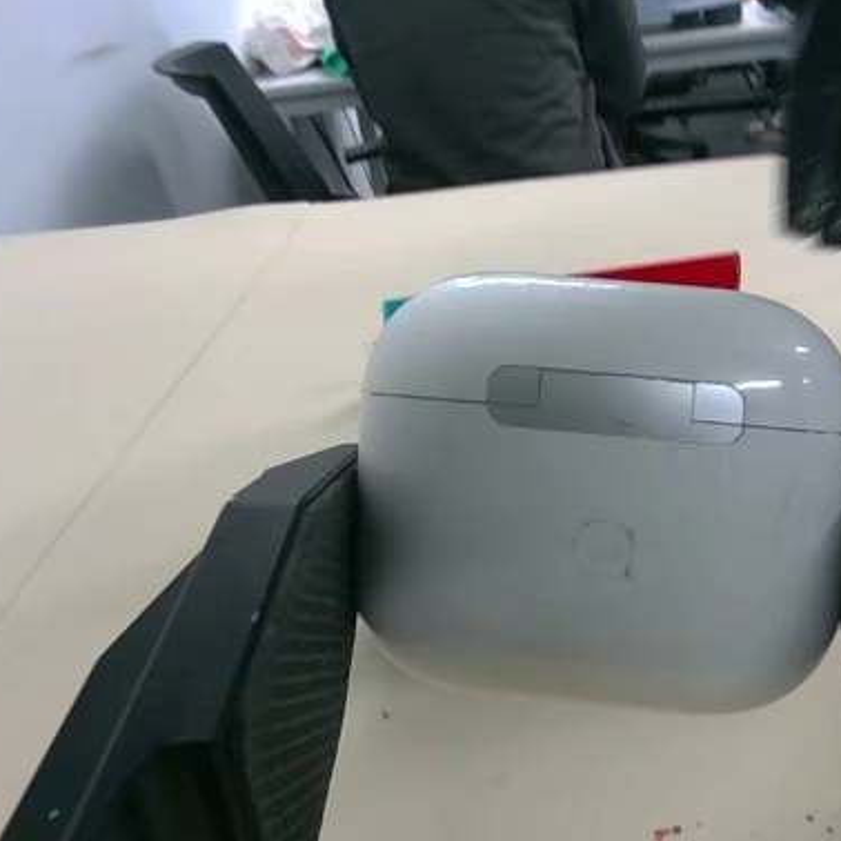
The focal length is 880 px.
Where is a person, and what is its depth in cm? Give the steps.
Location: (481, 30)
Opposite edges: (336, 43), (635, 10)
Apparent span = √((635 − 336)² + (43 − 10)²) = 301 px
True span ≈ 35.3 cm
Depth = focal length × true span ÷ apparent span = 880 × 35.3 ÷ 301 = 103.2 cm
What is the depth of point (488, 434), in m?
0.088
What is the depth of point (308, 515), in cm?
8.1
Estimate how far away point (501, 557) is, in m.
0.088
